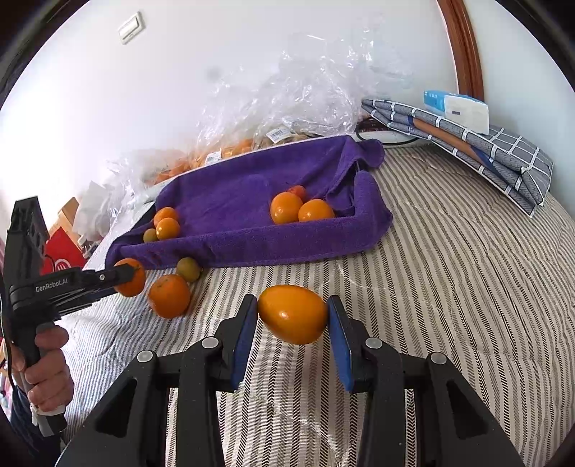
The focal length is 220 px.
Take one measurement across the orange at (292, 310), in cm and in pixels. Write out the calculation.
Physical span: about 3.1 cm
Opposite edges: (290, 344), (295, 285)
Apparent span = sqrt((295 - 290)^2 + (344 - 285)^2) = 59 px
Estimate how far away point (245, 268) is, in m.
0.198
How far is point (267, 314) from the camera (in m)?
0.107
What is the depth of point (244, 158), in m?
0.343
